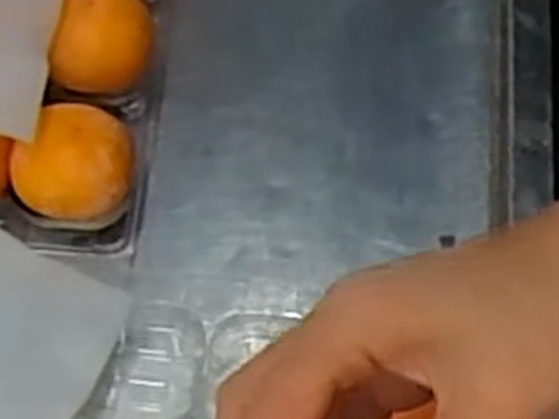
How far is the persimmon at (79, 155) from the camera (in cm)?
48.3
